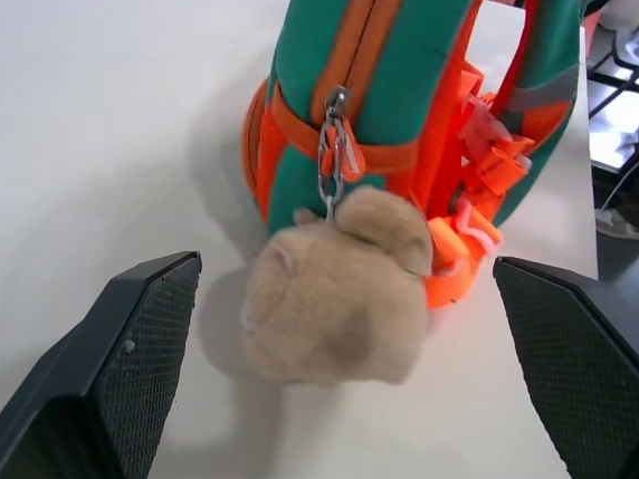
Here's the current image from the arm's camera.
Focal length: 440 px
1. Is the bear at column 336, row 289 more distant from the camera than 8.4cm?
Yes.
2. What is the distance between point column 534, row 37 and point column 528, row 304, measured point to point? Tell me briefly.
About 13.1cm, straight-line.
3. Of the two, point column 528, row 304 and point column 339, row 221, which one is farther back? Tell me briefly.
That's point column 339, row 221.
4. Give the depth of point column 398, row 174 relative to the camera. Tell me briefly.
It's 17.1cm away.
5. Point column 392, row 40 or point column 129, row 434, farther from camera? Tell me briefly.
Point column 392, row 40 lies farther out.
6. what is distance of point column 390, row 56 to the camera
Tell me briefly.
That's 14.2cm.
7. So is point column 534, row 37 further from the camera than 9.8cm, would you say?
Yes.
